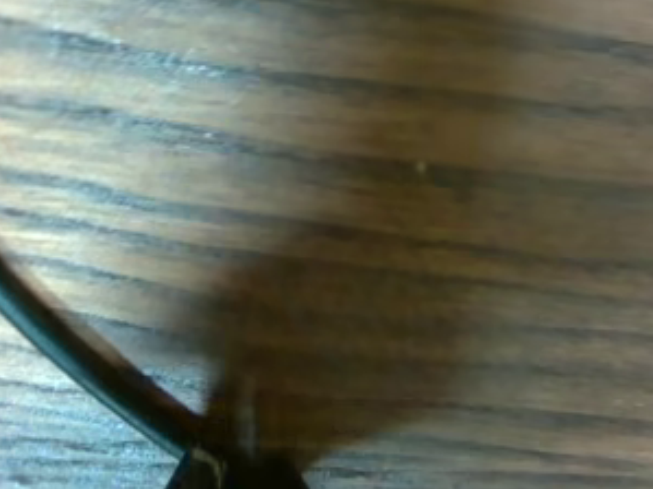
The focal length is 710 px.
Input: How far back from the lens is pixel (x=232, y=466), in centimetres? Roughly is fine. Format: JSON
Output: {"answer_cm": 9}
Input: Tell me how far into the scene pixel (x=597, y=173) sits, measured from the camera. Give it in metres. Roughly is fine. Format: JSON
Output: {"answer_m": 0.09}
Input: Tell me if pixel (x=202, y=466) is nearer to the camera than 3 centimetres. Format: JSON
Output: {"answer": false}
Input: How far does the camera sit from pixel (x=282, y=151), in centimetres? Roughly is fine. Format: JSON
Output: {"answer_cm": 8}
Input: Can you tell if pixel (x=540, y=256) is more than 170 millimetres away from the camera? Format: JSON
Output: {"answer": false}
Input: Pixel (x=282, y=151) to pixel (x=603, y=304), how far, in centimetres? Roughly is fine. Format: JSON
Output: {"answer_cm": 4}
